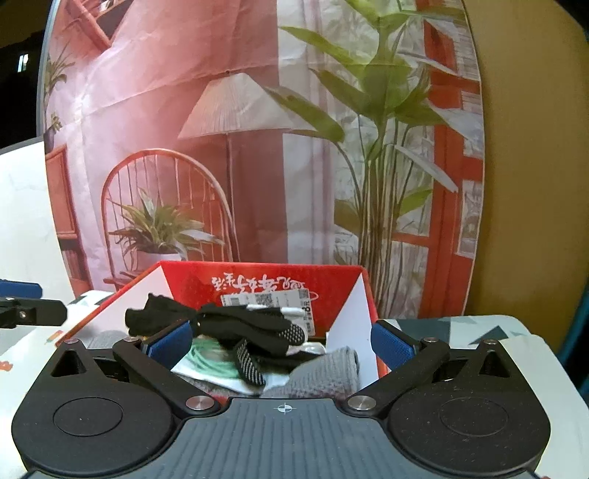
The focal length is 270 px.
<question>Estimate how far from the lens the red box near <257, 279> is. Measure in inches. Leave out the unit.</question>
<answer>15</answer>
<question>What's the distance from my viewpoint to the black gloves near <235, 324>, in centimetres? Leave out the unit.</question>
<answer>26</answer>
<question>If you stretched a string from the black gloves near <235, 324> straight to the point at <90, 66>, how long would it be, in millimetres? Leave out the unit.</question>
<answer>801</answer>
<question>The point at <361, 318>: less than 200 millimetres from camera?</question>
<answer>Nope.</answer>
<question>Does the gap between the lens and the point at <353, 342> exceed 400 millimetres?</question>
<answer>Nope.</answer>
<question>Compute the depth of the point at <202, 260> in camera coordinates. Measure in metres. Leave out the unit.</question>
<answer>0.61</answer>
